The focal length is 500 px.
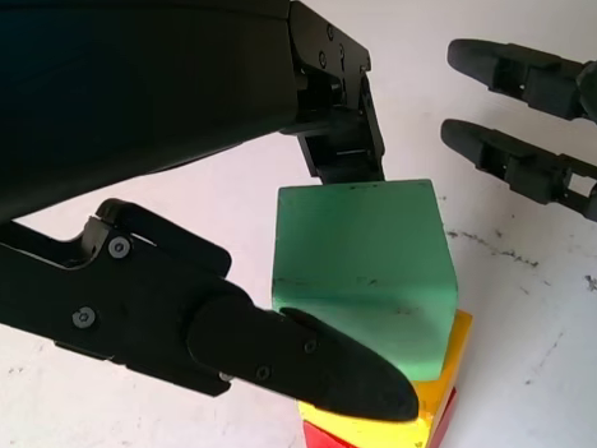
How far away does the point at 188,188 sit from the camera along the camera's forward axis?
411 millimetres

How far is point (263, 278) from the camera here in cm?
34.1

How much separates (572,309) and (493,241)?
64mm

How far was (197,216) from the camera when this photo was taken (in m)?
0.386

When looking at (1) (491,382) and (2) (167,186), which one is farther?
(2) (167,186)

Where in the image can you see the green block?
(364, 263)

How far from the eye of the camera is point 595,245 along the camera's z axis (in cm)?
33.2

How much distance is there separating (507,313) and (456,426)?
80mm

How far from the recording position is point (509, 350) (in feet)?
0.942

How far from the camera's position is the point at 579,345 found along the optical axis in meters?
0.285

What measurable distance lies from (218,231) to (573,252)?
23.8cm

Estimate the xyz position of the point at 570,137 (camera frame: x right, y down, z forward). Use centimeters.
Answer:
(21.0, -6.7, 40.7)

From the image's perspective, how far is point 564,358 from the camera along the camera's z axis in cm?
28.0

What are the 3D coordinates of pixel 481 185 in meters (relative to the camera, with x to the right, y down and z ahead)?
(0.134, -0.028, 0.382)

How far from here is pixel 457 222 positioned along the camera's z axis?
35.9 cm

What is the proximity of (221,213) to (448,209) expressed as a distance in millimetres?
168

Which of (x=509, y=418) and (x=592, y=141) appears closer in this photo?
(x=509, y=418)
